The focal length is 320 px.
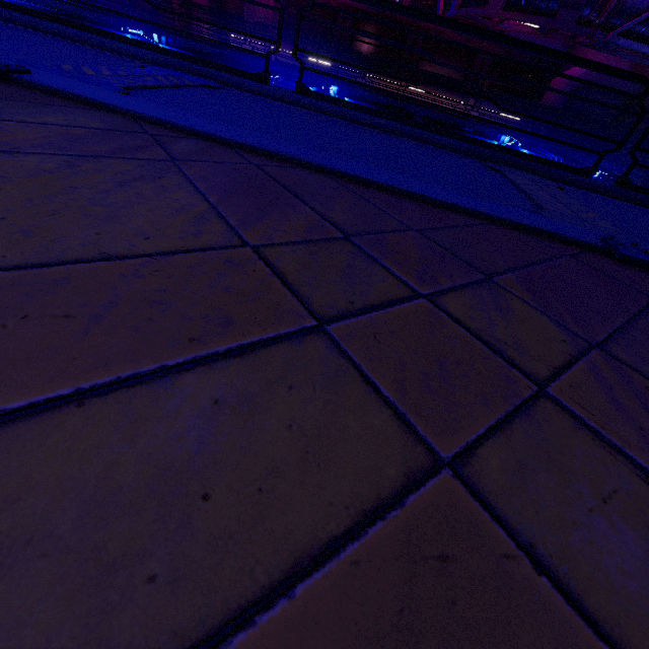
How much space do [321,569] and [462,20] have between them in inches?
940

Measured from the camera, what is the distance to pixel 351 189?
1915 millimetres

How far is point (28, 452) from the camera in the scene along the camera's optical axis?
49 cm

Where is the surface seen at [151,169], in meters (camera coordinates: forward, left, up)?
(1.46, 0.78, 0.69)

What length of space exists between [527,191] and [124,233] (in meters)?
4.13

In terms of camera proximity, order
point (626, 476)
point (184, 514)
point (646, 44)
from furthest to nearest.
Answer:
point (646, 44) → point (626, 476) → point (184, 514)

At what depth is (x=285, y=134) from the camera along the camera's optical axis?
3223 millimetres

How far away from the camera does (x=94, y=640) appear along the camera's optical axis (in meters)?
0.36

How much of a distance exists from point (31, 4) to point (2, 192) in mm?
21958

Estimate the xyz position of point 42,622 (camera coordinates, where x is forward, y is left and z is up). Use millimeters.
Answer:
(365, 318, -335)

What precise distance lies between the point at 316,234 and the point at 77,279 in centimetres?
82

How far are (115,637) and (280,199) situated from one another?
150 centimetres

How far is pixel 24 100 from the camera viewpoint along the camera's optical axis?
181cm

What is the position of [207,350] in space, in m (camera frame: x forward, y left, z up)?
(0.72, 0.26, -0.06)

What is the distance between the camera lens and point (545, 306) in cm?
128

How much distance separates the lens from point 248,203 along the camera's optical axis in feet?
4.63

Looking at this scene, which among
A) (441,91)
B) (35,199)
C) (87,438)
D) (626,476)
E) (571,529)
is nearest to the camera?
(87,438)

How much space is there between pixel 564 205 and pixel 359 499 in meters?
4.18

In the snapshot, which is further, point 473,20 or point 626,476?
point 473,20

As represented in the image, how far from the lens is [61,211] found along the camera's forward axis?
103 centimetres

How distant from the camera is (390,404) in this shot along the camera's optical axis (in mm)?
723

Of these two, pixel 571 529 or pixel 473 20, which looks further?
pixel 473 20
